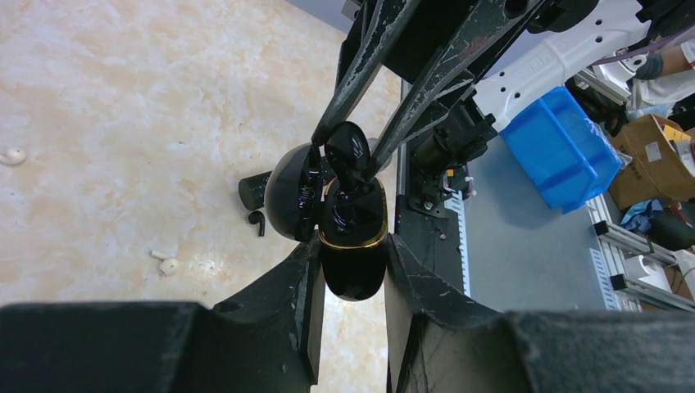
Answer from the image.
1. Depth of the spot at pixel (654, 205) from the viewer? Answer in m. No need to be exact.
2.64 meters
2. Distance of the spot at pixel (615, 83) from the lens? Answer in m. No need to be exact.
1.23 meters
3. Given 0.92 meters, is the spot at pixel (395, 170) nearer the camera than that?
Yes
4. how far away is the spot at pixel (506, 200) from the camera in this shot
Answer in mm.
678 millimeters
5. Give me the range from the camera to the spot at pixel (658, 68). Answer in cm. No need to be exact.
123 centimeters
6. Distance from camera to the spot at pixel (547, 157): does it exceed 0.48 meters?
Yes
